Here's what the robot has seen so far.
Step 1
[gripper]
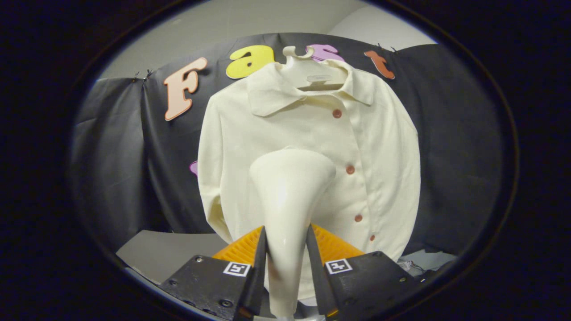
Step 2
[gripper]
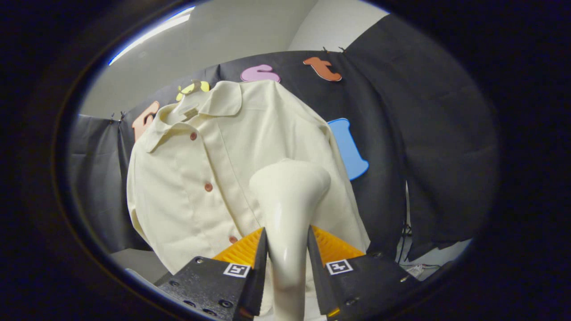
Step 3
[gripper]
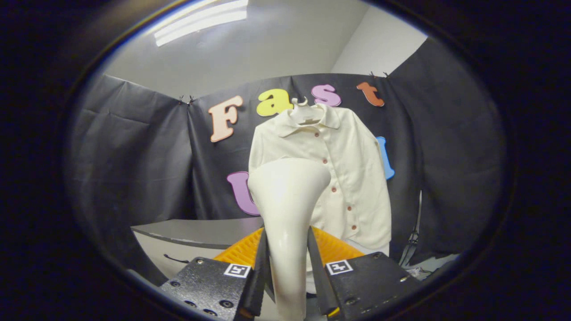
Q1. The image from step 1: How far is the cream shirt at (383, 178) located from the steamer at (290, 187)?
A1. Approximately 7.3 inches

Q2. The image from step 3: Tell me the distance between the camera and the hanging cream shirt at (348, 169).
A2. Approximately 16.7 inches

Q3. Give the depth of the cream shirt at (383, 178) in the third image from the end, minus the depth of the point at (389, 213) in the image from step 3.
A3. -6.0 inches

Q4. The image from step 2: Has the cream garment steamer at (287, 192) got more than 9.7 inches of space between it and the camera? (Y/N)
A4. N

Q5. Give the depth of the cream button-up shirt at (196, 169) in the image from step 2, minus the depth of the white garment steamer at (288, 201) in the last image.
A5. 2.3 inches

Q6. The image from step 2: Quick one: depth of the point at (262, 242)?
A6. Approximately 4.1 inches

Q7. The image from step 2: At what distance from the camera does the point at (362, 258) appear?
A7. Approximately 2.4 inches

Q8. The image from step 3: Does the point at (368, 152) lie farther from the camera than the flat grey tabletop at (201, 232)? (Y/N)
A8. Y

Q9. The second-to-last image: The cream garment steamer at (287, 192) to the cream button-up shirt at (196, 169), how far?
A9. Approximately 5.9 inches

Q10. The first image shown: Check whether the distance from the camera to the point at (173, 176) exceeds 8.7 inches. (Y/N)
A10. Y

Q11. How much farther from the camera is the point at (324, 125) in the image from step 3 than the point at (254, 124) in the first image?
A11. 10.5 inches

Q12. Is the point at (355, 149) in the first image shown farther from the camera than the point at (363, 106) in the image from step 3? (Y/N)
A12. N

